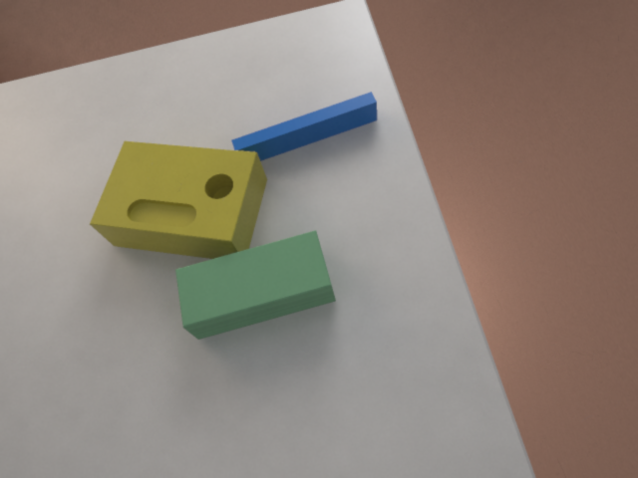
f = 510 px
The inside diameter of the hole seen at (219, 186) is 1.9 centimetres.
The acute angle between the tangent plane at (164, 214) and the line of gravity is 90°.
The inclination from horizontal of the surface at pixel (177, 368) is 0°.
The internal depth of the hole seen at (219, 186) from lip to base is 1.7 centimetres.
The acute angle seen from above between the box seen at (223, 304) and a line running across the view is 14°.
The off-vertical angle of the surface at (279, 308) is 0°.
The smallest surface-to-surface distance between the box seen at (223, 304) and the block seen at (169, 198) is 0.5 centimetres.
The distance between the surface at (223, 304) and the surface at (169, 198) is 8.3 centimetres.
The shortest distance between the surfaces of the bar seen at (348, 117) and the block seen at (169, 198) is 0.8 centimetres.
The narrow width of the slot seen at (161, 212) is 1.7 centimetres.
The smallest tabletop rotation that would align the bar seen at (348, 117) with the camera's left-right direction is 19°.
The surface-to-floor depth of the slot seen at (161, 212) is 0.4 centimetres.
